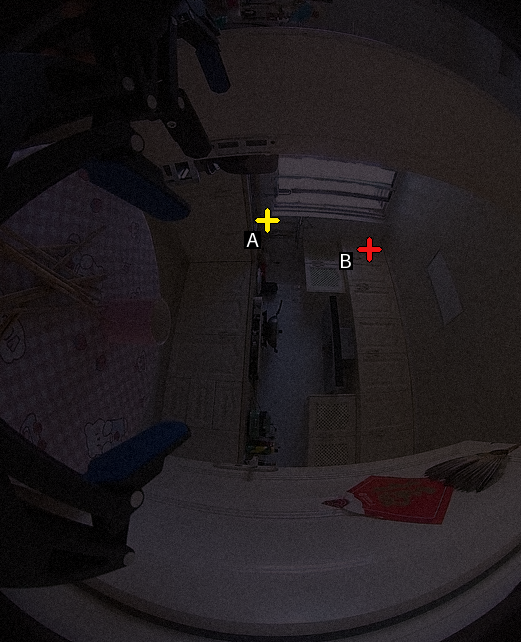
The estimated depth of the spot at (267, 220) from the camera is 2.64m.
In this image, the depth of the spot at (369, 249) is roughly 2.68m.
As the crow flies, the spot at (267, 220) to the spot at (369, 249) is 1.26m.
